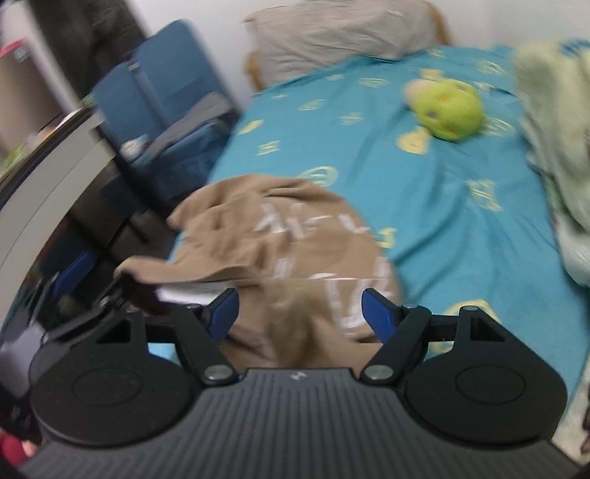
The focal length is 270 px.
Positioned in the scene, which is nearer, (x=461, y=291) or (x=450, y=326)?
(x=450, y=326)

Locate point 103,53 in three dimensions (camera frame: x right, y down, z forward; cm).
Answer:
(-126.2, -114.7, 113.3)

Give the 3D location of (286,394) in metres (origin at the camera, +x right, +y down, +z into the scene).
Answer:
(-0.003, 0.034, 0.050)

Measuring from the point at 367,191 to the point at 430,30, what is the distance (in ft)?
2.588

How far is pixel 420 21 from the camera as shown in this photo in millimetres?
672

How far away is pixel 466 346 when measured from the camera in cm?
6.0

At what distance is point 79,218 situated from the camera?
1.190 meters

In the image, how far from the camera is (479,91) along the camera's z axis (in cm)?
47.6

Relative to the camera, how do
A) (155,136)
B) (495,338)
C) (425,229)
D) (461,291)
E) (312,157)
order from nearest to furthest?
(495,338) → (461,291) → (425,229) → (312,157) → (155,136)

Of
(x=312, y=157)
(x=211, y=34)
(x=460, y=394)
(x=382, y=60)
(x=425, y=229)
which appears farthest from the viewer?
(x=211, y=34)

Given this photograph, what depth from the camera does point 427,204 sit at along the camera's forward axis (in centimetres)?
33.5

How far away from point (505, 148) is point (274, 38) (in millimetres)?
904

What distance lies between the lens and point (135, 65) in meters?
1.113

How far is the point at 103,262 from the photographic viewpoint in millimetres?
1436

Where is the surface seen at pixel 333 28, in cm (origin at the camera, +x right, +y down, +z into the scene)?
(11.8, -71.9, 77.0)

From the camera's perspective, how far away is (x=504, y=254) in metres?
0.253

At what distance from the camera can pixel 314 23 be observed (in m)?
0.789

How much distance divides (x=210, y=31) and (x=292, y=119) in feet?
2.722

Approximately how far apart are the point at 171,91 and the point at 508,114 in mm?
1469

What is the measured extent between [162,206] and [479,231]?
40.48 inches

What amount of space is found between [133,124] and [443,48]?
1.595 metres

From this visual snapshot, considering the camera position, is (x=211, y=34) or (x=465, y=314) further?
(x=211, y=34)
